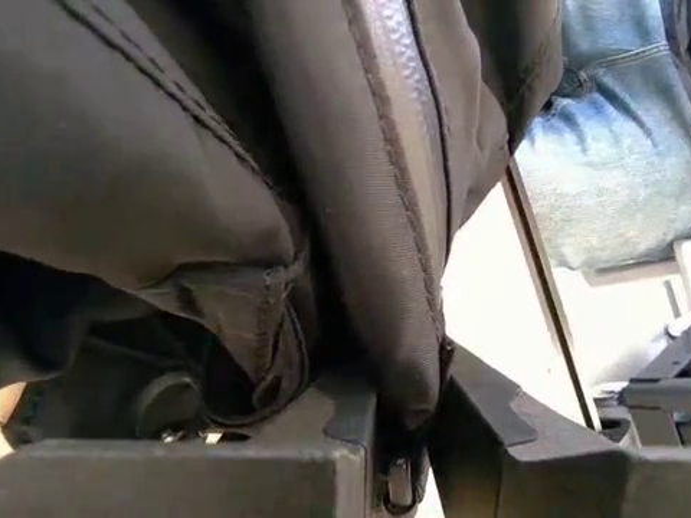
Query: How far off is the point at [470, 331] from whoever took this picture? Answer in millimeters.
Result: 193 mm
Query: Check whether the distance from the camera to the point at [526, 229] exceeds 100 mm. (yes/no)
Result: yes
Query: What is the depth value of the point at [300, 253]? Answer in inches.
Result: 3.1 in
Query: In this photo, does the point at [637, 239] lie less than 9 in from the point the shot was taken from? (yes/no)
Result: no
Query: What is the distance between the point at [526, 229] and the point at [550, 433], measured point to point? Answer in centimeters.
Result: 19.0 cm
